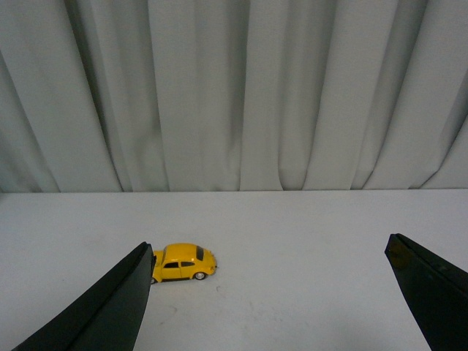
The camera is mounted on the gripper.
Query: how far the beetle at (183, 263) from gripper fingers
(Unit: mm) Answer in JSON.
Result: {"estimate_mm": 323}
